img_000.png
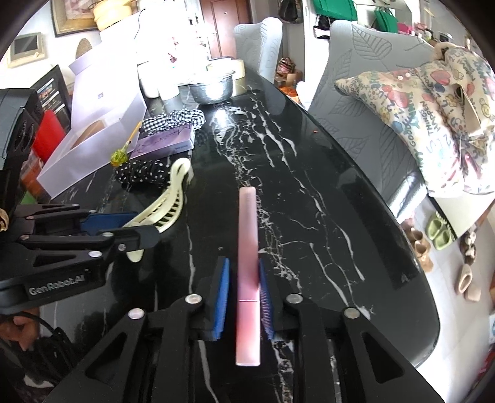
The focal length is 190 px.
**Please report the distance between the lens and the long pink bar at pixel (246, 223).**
13.5 centimetres

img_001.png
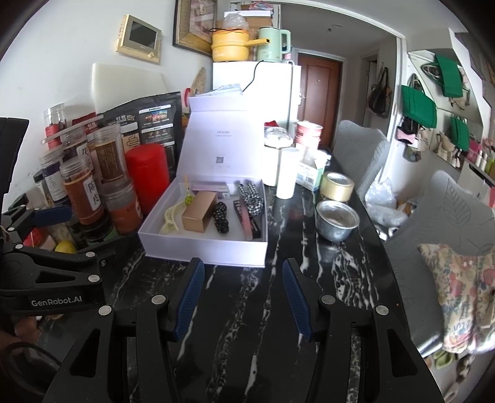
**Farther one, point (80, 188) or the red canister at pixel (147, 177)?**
The red canister at pixel (147, 177)

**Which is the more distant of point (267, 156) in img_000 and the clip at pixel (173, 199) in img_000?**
Point (267, 156) in img_000

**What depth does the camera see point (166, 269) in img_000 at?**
13.7 centimetres

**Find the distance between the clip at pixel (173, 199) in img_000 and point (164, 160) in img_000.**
8.8 centimetres

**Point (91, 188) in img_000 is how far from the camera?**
22.0 centimetres

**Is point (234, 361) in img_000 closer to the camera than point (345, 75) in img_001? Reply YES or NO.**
YES

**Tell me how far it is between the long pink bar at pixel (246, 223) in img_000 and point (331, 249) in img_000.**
6.7 centimetres

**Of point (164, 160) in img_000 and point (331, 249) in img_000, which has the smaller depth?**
Point (331, 249) in img_000

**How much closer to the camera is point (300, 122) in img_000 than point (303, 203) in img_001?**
24.4 centimetres

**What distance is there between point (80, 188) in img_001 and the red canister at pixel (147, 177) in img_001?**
15.8 centimetres

